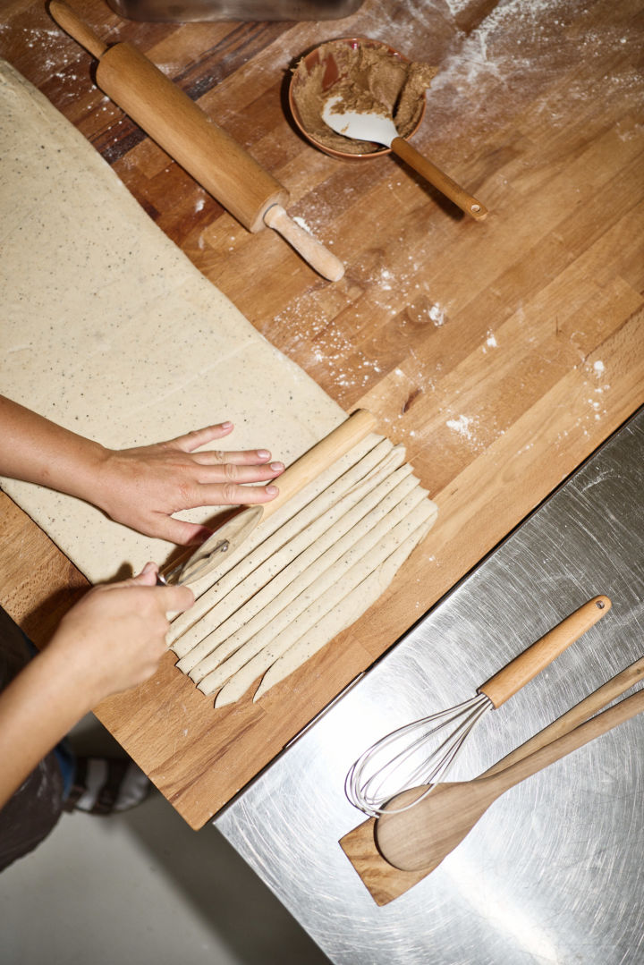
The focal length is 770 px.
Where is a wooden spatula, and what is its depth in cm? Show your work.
Position in the image: (399, 148)
Edges: (327, 101), (486, 211)
Span in the image = √((486 − 327)² + (211 − 101)²) = 193 px
True span ≈ 18.2 cm
Depth = focal length × true span / span in the image = 770 × 18.2 / 193 = 72.6 cm
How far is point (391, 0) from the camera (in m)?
0.792
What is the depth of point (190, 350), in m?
0.678
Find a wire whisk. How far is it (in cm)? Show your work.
Position in the image: (453, 723)
Edges: (352, 803), (609, 600)
Span in the image = √((609 − 352)² + (803 − 600)²) = 328 px
True span ≈ 26.9 cm
Depth = focal length × true span / span in the image = 770 × 26.9 / 328 = 63.1 cm
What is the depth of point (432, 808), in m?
0.608
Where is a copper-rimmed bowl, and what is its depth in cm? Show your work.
Position in the image: (325, 83)
Edges: (317, 46), (361, 159)
Span in the image = √((361 − 317)² + (159 − 46)²) = 121 px
True span ≈ 11.5 cm
Depth = focal length × true span / span in the image = 770 × 11.5 / 121 = 73.2 cm
